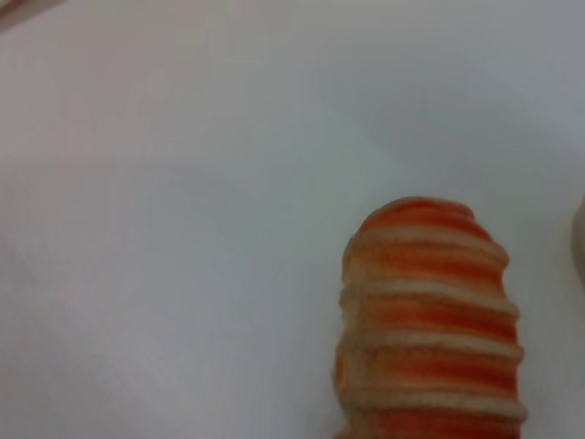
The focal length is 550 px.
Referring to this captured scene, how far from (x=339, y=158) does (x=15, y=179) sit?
135 millimetres

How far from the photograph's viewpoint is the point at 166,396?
0.648 ft

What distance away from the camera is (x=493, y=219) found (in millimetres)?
236

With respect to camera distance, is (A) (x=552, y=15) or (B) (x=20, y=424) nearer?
(B) (x=20, y=424)

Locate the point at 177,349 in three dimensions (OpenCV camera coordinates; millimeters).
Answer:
(-45, 48, 205)

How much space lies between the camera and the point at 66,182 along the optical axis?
231 millimetres

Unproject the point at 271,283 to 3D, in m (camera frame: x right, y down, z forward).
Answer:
(-0.011, 0.025, 0.217)

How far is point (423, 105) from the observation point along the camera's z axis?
10.21 inches

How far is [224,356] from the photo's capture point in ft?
0.672

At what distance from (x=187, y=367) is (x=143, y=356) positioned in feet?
0.055

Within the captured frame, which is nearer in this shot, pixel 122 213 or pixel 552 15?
pixel 122 213

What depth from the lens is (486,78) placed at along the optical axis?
269 millimetres

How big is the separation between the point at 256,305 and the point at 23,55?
159 millimetres

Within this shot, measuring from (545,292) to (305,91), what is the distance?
5.30 inches

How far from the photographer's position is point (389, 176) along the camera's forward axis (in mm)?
242

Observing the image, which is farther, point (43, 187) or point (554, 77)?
point (554, 77)

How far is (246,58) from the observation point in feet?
0.864
